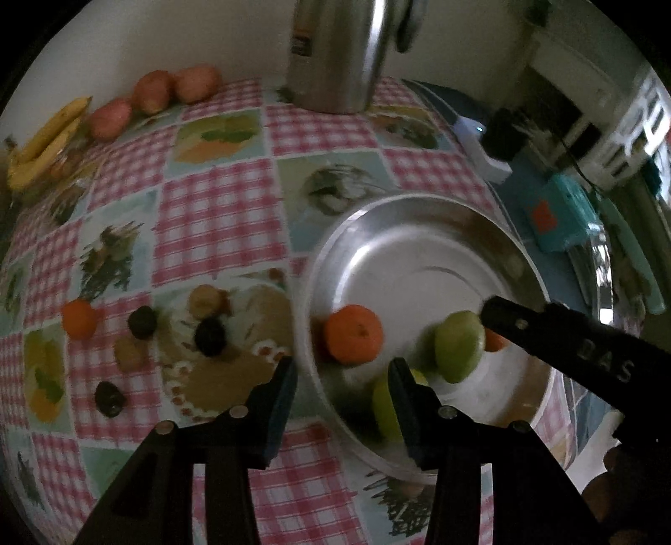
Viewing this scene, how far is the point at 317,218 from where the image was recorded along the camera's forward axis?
222mm

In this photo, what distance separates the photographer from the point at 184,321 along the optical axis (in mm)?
175

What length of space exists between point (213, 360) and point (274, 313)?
0.193 feet

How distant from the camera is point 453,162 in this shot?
0.927ft

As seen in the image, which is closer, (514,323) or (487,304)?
(514,323)

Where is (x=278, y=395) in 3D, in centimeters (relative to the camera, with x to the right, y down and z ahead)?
(-2.2, 3.6, 8.6)

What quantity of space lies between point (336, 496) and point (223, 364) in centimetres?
12.9

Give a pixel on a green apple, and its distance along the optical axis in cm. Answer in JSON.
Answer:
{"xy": [459, 346], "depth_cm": 16.5}

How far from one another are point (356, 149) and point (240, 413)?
28.1 cm

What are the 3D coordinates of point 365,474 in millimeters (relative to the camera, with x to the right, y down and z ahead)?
(18, 131, 154)

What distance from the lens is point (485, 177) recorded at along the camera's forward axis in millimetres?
285

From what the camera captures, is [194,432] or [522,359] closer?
[194,432]

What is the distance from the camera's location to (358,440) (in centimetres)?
13.6

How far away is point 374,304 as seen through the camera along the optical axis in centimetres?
20.1

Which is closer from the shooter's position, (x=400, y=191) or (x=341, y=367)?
(x=341, y=367)

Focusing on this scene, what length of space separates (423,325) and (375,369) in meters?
0.055

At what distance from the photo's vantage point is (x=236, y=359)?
17.3 centimetres

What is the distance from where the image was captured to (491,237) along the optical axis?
8.64 inches
